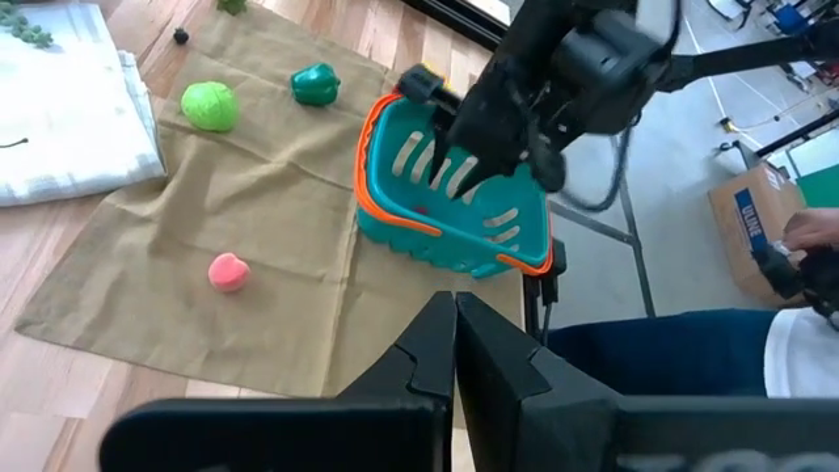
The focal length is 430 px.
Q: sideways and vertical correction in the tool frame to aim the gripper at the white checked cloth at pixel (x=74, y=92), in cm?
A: 31.4 cm to the left; 5.1 cm up.
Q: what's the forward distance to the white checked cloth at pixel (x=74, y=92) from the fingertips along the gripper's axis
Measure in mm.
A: About 289 mm.
